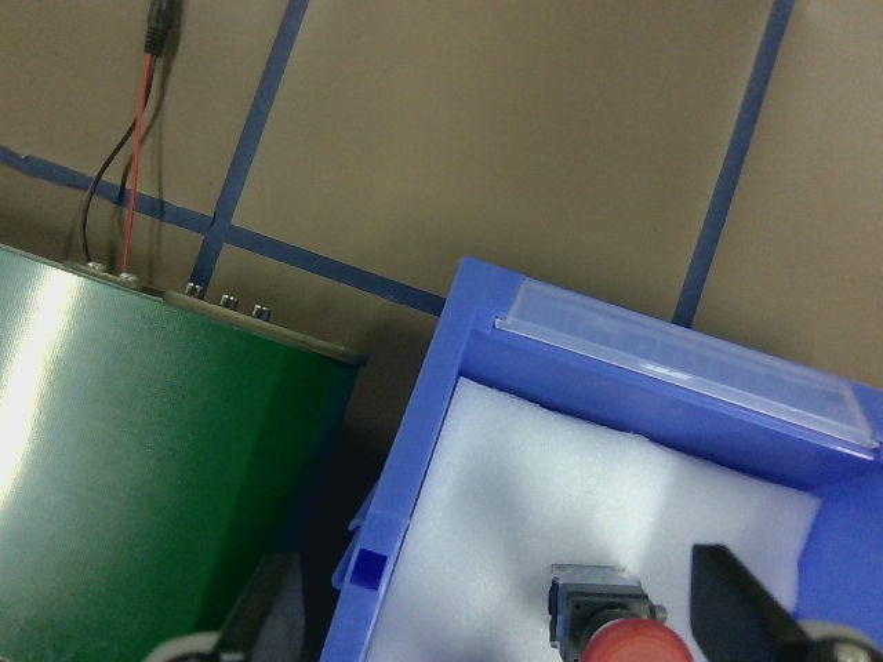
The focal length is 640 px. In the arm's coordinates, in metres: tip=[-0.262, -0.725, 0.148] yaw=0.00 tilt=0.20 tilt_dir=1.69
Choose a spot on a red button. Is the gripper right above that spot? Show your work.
Red button: at (629, 640)
Spot straight below the gripper: (480, 493)
Offset right in the image: about 0.047 m
Offset up in the image: about -0.039 m
Image right, in the arm's axes = (cos(yaw), sin(yaw)) = (cos(0.00), sin(0.00)) = (1.000, 0.000)
Image up, in the arm's axes = (-sin(yaw), cos(yaw)) = (0.000, 1.000)
Move = offset right * image right + offset up * image up = 0.047 * (1.000, 0.000) + (-0.039) * (0.000, 1.000) = (0.047, -0.039) m
Target = tip + move = (-0.262, -0.725) + (0.047, -0.039) = (-0.215, -0.764) m
Length of the move = sqrt(0.047^2 + (-0.039)^2) = 0.061 m
Lined up (within 0.02 m)? 0.061 >= 0.02, so no
